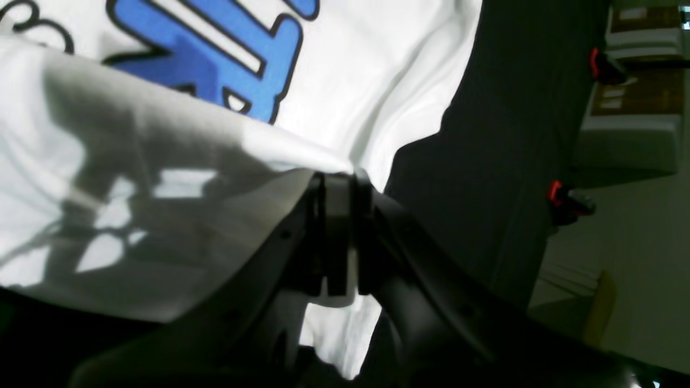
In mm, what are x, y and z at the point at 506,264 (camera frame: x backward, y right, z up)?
(-418, 229, -100)

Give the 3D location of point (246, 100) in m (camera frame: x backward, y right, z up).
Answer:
(-0.156, -0.053, 0.050)

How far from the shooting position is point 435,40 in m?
0.242

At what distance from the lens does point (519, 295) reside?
45.6 centimetres

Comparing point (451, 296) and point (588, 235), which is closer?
point (451, 296)

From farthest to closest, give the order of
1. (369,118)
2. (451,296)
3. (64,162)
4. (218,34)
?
1. (369,118)
2. (218,34)
3. (64,162)
4. (451,296)

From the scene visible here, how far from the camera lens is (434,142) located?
269mm

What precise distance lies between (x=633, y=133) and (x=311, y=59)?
186.3 cm

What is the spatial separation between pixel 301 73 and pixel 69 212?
0.128 meters

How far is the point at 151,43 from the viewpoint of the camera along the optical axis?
0.127 m

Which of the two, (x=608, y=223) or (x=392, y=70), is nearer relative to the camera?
(x=392, y=70)

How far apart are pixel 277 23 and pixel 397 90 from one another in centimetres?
9.8

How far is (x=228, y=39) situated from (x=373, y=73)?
10.0 centimetres

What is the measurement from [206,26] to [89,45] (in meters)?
0.048

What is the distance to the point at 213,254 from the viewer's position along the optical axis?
13.6 cm

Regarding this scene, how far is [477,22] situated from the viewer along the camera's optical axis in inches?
10.47

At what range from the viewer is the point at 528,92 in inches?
15.55

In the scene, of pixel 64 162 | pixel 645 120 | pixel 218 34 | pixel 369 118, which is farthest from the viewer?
pixel 645 120

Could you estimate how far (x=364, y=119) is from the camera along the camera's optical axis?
208 millimetres

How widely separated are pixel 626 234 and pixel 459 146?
5.836ft

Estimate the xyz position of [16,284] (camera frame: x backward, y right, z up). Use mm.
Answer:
(-103, -117, -32)

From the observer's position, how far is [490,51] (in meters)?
0.313
